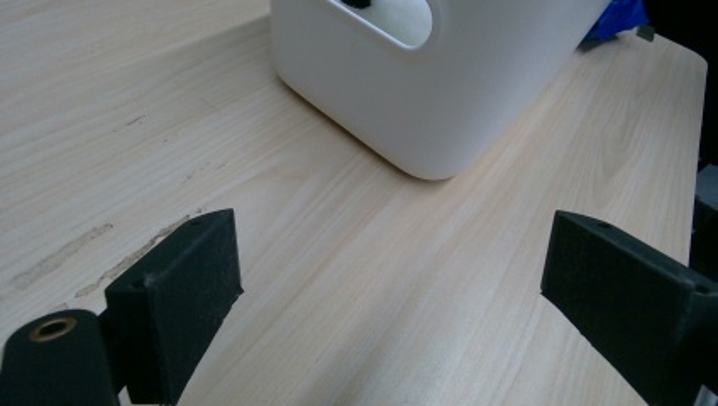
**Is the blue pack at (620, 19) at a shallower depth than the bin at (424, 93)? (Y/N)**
N

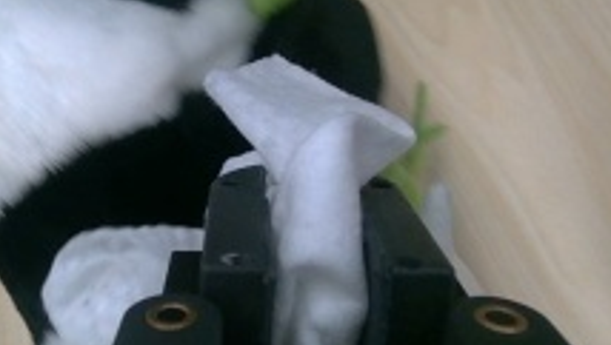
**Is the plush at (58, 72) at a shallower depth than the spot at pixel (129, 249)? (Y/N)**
N

